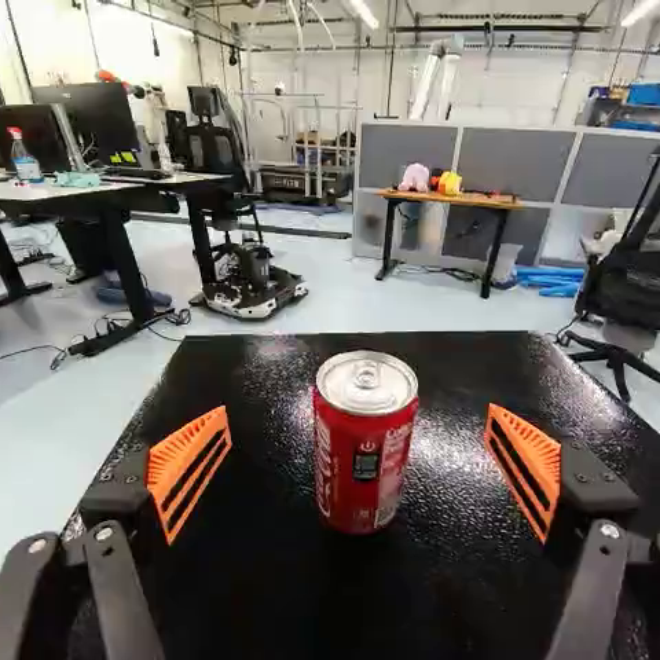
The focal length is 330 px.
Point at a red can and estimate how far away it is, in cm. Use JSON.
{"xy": [366, 388], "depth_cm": 17.7}
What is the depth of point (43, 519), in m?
0.981
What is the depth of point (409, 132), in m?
2.604
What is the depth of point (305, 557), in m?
0.195
